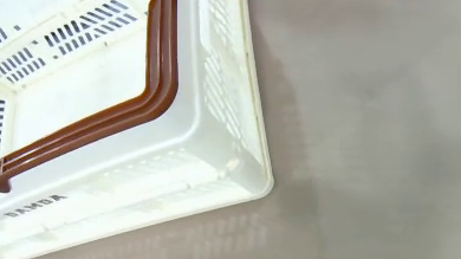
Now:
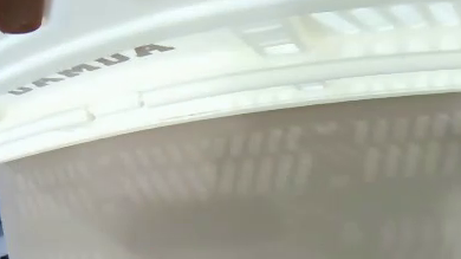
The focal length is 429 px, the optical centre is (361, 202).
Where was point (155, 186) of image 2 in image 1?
out of view
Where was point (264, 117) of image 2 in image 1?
[142, 232]
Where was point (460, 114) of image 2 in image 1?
[242, 216]
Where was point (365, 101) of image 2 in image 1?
[191, 216]
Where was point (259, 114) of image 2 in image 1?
[140, 230]
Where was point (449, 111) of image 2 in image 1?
[236, 215]
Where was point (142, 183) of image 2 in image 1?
out of view
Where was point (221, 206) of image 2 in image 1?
out of view
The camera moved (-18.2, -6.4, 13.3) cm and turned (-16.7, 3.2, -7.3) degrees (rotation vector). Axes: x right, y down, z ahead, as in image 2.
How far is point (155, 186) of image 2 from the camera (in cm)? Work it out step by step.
Same point in image 1: out of view, so can't triangulate
Depth by eye ≈ 24.4 cm
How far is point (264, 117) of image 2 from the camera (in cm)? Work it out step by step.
Same point in image 1: (142, 232)
Lens distortion: too large to triangulate
Depth by eye ≈ 23.9 cm
